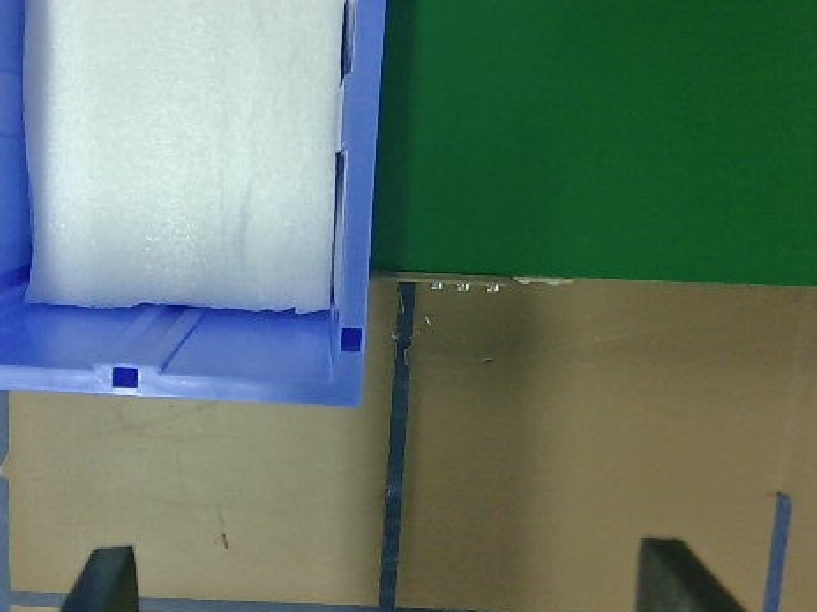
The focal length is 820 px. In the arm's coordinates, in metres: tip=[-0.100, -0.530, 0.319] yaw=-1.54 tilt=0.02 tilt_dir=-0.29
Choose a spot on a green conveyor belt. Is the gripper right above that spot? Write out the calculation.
Green conveyor belt: pixel (588, 124)
Spot straight below the gripper: (347, 363)
Offset right in the image ≈ 0.120 m
Offset up in the image ≈ 0.103 m
Image right, in the arm's axes = (cos(yaw), sin(yaw)) = (cos(-1.54), sin(-1.54)) = (0.031, -1.000)
Image up, in the arm's axes = (-sin(yaw), cos(yaw)) = (1.000, 0.031)
Move = offset right × image right + offset up × image up = 0.120 × (0.031, -1.000) + 0.103 × (1.000, 0.031) = (0.107, -0.117) m
Target = tip + move = (-0.100, -0.530) + (0.107, -0.117) = (0.007, -0.647) m
Distance to move = √(0.107² + (-0.117)²) = 0.159 m
Lined up (within 0.02 m)? 0.159 ≥ 0.02, so no
